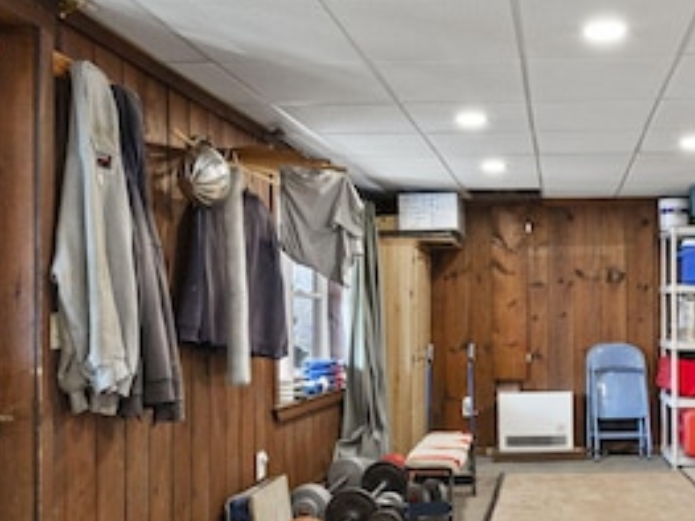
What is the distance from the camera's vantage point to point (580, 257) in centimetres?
675

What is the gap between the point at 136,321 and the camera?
2.82 meters

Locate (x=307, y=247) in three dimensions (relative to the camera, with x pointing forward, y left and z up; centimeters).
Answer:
(449, 18, 7)

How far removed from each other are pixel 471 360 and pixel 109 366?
4632 mm

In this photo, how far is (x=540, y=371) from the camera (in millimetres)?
6787

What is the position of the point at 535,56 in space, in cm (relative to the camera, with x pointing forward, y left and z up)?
(306, -78, 84)

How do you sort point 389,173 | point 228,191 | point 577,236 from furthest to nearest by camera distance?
point 577,236 > point 389,173 > point 228,191

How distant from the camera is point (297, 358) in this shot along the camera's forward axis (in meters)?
5.29

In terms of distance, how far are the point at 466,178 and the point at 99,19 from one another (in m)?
3.33

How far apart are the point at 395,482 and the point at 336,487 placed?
1.37 ft

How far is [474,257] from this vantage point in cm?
699

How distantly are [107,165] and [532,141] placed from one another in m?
2.57

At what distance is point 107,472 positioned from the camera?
302cm

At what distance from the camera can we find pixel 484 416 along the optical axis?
6.87 m

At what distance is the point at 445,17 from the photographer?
271 cm

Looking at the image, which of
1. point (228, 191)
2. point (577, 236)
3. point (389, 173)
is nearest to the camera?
point (228, 191)

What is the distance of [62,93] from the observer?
2.90 meters

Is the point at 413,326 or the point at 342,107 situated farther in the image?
the point at 413,326

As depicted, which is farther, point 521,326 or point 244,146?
point 521,326

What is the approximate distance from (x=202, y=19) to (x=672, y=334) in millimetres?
4643

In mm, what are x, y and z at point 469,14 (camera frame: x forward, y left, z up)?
(2671, -440, 858)

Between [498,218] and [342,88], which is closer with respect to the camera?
[342,88]

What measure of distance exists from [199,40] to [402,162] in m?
2.36
